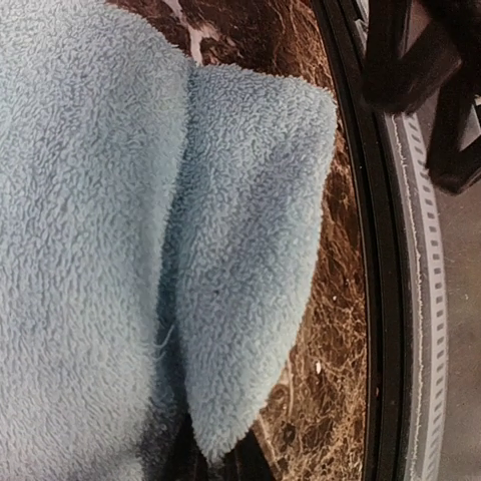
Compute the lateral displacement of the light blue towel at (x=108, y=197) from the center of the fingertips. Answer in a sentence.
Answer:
Centering the tool tip on the light blue towel at (x=108, y=197) calls for a sideways translation of 29 mm to the left.
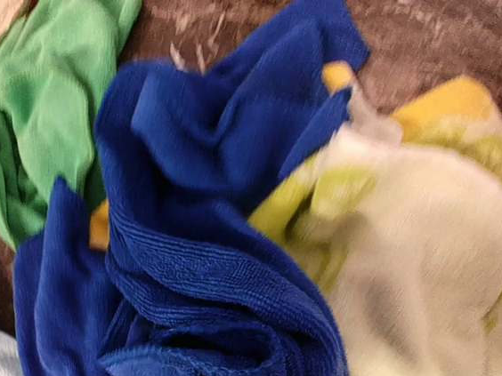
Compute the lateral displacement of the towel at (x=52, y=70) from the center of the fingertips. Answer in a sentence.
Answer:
Centering the tool tip on the towel at (x=52, y=70) calls for a sideways translation of 129 mm to the left.
